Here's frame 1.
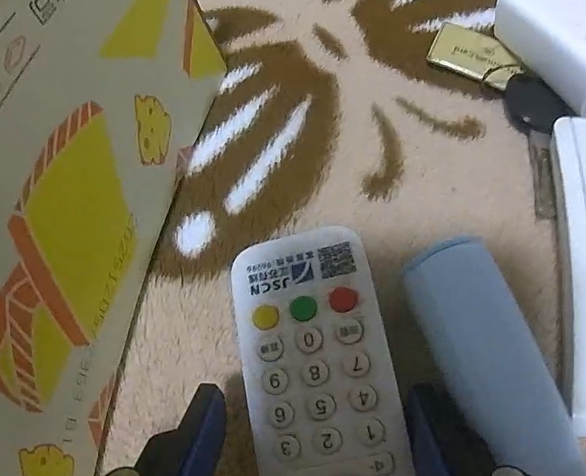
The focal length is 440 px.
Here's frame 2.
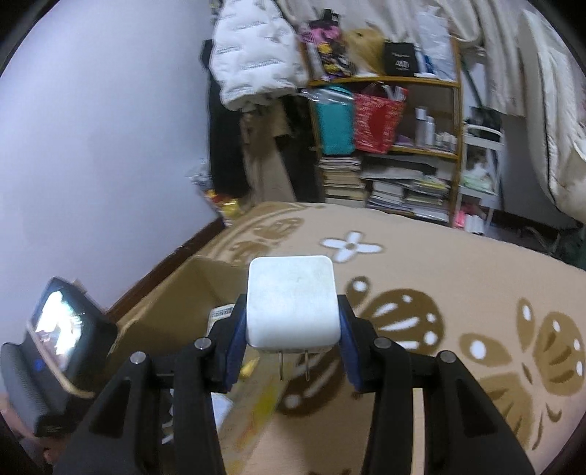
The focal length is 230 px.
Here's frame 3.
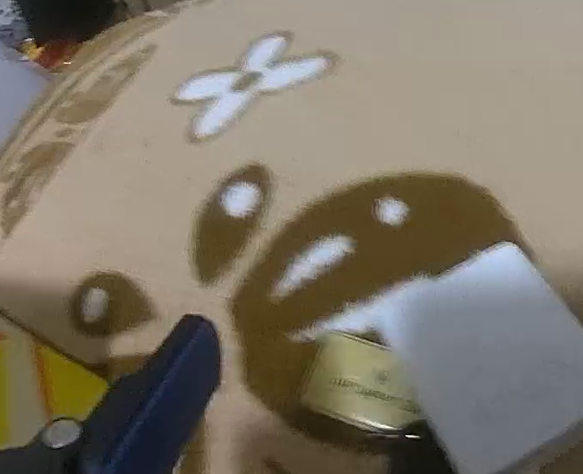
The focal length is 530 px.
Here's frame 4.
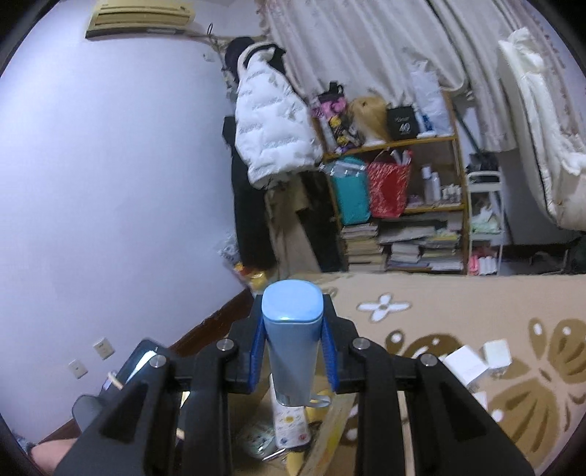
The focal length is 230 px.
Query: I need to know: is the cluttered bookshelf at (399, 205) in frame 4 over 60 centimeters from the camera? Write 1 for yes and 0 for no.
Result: 1
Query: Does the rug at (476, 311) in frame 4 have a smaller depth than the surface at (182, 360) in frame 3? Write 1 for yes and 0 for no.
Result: 0
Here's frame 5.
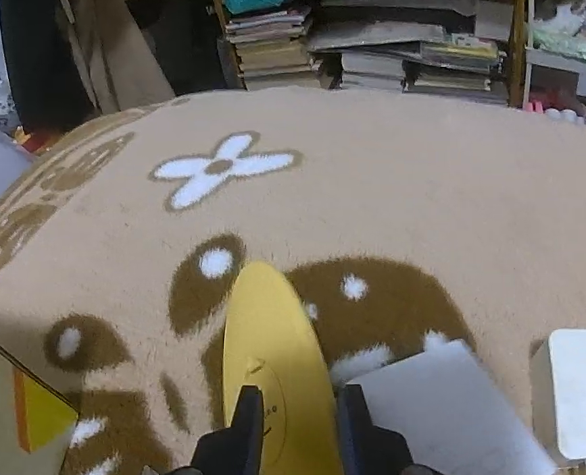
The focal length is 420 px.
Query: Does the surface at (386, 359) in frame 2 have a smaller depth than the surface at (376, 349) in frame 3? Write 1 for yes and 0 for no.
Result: 1
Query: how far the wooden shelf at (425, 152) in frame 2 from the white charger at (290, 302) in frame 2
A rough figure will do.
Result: Approximately 100 centimeters
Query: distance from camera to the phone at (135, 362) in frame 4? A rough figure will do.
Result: Approximately 14 centimeters
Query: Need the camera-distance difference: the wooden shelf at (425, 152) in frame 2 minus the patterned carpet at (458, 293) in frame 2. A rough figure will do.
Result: Approximately 54 centimeters
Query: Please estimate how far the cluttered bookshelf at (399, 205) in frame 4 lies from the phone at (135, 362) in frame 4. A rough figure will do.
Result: Approximately 105 centimeters
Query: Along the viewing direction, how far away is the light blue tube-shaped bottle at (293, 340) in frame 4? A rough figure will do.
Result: Approximately 10 centimeters
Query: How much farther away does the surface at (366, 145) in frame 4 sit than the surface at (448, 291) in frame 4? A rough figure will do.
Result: Approximately 60 centimeters
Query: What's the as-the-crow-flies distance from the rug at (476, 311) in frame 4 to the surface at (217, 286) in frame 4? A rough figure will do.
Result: Approximately 126 centimeters
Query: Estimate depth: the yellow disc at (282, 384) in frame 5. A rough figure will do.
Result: Approximately 13 centimeters
